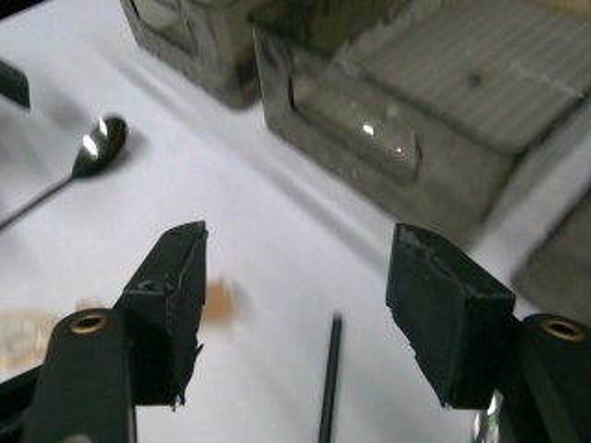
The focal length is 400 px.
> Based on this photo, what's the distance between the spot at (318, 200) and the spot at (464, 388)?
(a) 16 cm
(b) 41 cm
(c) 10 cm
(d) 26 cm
(a) 16 cm
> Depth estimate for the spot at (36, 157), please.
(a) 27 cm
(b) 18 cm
(a) 27 cm
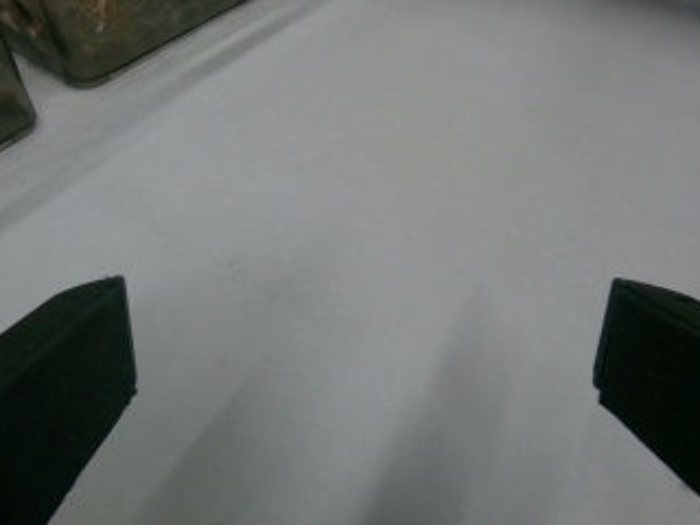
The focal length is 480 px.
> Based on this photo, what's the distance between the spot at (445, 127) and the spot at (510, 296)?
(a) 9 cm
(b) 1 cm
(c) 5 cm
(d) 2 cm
(a) 9 cm
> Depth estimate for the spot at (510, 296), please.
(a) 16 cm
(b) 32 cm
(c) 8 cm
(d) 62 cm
(a) 16 cm
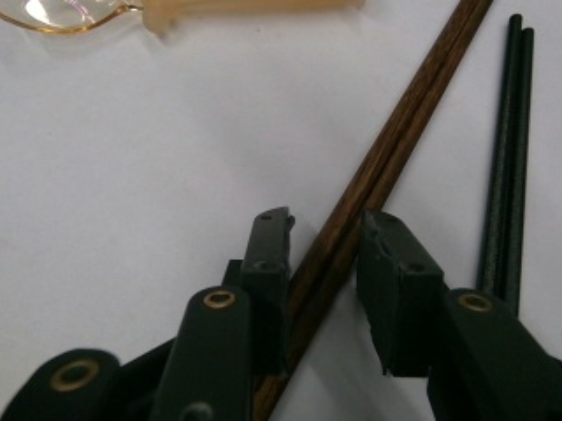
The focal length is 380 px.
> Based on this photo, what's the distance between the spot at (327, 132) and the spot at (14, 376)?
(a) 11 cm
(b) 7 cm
(a) 11 cm
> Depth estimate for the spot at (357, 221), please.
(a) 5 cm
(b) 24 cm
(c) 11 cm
(c) 11 cm
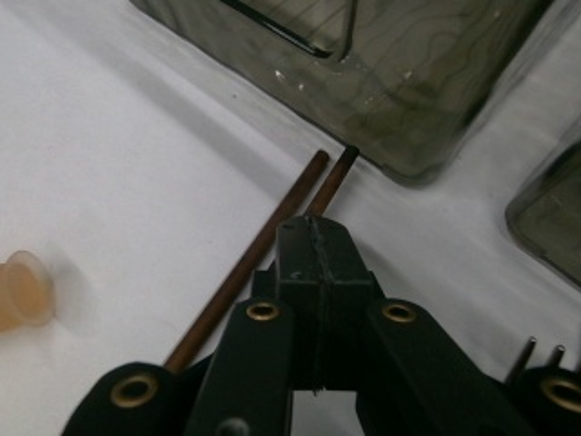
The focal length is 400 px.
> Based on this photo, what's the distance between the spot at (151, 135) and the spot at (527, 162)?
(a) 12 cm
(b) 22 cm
(a) 12 cm
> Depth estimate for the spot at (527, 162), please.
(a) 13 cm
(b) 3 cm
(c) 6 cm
(a) 13 cm
